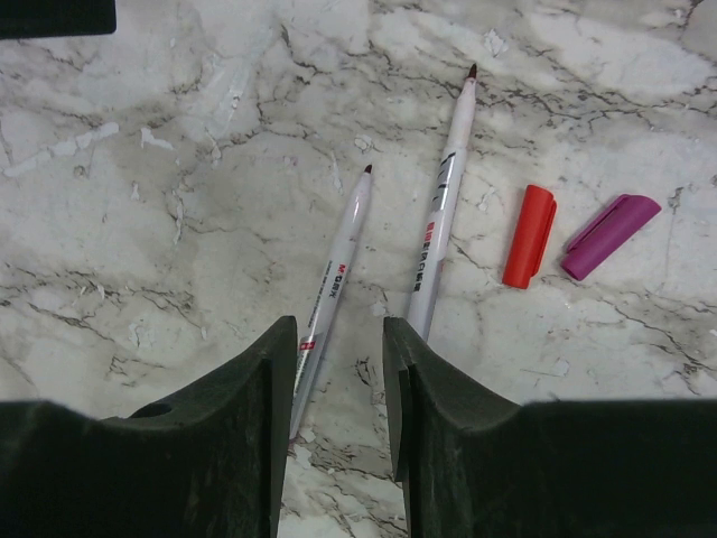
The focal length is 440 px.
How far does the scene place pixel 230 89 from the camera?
19.7 cm

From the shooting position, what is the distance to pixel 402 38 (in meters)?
0.19

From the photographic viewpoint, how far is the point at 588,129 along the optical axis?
182mm

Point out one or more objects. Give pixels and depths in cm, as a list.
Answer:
- magenta cap (612,235): 17.4 cm
- red cap (530,235): 17.8 cm

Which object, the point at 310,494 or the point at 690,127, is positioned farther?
the point at 310,494

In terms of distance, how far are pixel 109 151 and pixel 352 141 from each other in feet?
0.38

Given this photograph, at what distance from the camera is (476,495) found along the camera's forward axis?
50 mm

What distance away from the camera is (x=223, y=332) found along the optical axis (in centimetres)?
20.4

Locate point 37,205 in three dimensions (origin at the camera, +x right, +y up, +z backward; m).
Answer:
(-0.156, 0.032, -0.211)

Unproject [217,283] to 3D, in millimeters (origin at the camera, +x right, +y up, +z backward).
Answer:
(-66, -5, -203)

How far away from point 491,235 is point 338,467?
125 mm

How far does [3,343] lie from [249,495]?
0.687 feet

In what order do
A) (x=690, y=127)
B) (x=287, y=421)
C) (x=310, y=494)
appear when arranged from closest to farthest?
(x=287, y=421) < (x=690, y=127) < (x=310, y=494)

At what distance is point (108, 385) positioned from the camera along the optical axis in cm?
21.2

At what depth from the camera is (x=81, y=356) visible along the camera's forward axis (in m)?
0.21

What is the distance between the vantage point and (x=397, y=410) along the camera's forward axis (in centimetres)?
10.1

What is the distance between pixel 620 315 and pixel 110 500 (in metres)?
0.20

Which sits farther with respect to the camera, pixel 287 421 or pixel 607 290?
pixel 607 290
